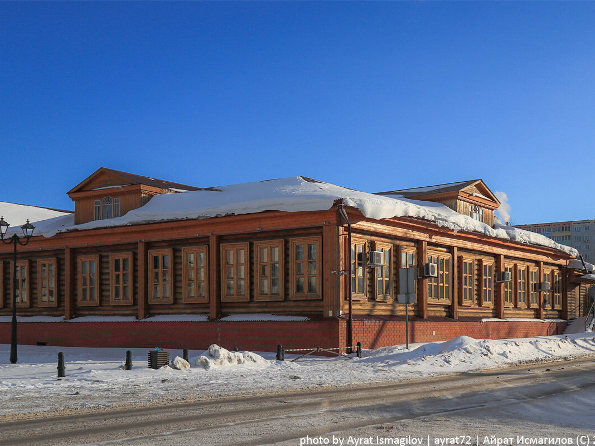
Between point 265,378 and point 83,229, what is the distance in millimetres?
16709

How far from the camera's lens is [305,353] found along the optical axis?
23621 mm

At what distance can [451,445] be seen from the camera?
897 cm

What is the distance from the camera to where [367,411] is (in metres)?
11.8

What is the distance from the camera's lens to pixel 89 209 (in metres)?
33.2

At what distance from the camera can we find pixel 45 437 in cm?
959

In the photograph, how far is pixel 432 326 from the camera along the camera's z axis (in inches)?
1136

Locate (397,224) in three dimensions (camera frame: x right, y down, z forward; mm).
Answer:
(4004, 79, 27422)

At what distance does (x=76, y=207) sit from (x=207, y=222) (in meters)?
9.66

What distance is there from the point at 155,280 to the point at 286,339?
7731 millimetres

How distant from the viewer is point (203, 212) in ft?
89.4

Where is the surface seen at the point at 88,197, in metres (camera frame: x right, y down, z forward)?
(-10.24, -1.27, 33.22)

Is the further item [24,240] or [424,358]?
[24,240]

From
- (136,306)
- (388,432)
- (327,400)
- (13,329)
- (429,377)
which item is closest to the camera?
(388,432)

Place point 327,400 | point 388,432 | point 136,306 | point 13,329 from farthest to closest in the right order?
point 136,306, point 13,329, point 327,400, point 388,432

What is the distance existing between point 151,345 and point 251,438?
66.8 feet

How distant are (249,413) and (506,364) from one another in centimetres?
1372

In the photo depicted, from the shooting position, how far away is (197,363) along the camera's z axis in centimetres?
2022

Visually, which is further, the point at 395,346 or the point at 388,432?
the point at 395,346

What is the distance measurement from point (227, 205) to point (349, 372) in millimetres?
9788

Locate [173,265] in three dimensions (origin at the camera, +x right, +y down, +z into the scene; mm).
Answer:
(-5321, 1802, 29032)

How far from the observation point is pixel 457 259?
105 feet

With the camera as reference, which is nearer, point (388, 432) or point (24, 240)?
point (388, 432)
